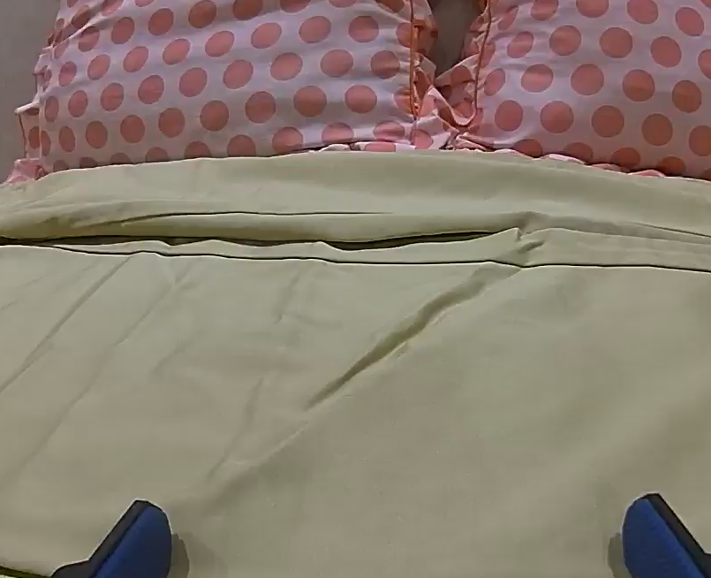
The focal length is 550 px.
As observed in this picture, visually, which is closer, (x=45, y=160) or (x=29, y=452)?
(x=29, y=452)

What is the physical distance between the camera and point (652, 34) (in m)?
0.39

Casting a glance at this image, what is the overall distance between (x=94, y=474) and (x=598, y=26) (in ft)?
1.57

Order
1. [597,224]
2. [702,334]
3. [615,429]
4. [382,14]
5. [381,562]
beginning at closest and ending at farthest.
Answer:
1. [381,562]
2. [615,429]
3. [702,334]
4. [597,224]
5. [382,14]

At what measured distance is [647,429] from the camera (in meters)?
0.13

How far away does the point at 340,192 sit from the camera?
1.212 ft

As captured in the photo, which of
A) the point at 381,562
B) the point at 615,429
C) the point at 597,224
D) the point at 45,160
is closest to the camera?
the point at 381,562

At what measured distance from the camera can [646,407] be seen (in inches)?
5.60

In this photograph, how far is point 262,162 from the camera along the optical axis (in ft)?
1.39

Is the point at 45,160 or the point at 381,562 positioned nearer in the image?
the point at 381,562

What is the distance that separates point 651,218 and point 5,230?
414mm

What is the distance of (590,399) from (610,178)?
233 mm

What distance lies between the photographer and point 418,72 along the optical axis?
491 millimetres

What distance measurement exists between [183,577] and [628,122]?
0.46 meters

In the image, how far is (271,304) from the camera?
0.22 meters

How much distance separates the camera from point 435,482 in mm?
125

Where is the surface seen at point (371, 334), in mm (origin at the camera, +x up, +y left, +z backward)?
(-16, -6, -191)

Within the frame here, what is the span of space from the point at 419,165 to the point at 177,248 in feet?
0.60

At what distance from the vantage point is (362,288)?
22.5cm

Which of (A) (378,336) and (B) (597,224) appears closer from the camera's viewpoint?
(A) (378,336)

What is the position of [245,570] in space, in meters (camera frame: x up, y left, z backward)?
(-0.059, 0.025, -0.103)

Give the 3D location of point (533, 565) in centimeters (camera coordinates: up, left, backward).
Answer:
(-5.8, -3.7, -10.0)

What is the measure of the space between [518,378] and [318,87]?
380 millimetres
